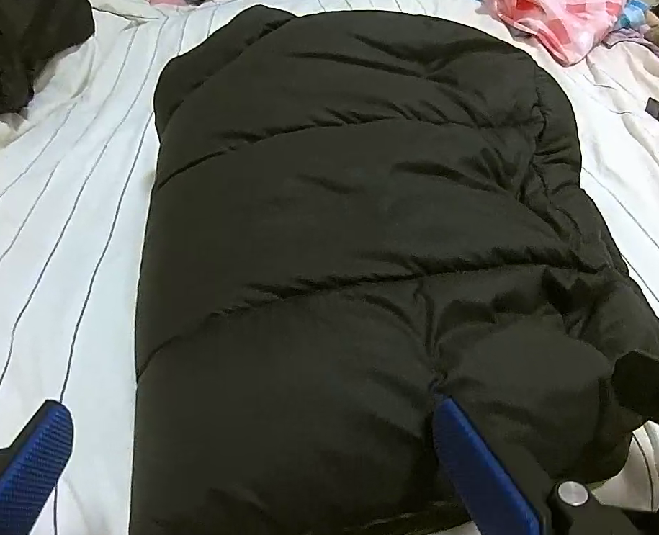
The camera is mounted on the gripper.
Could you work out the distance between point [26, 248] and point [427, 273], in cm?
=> Close to 36.1 cm.
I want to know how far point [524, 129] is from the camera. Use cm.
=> Depth: 22.8 cm.
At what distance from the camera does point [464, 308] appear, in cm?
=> Somewhere near 14.2 cm.
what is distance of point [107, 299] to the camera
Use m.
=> That's 0.303 m.
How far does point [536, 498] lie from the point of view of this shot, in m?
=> Point [536, 498] sits about 0.071 m away.
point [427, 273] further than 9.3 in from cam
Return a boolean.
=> false
